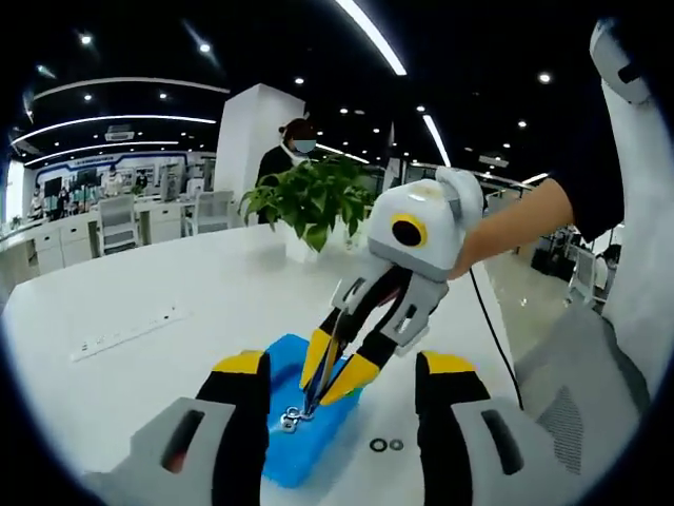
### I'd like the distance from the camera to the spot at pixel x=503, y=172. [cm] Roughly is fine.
460

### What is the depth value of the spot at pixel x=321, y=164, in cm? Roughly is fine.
64

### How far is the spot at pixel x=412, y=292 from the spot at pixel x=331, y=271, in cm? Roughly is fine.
49

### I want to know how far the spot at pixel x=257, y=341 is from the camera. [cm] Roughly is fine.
32

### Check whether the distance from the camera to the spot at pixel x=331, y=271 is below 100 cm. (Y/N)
Y

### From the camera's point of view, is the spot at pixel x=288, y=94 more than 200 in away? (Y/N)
N

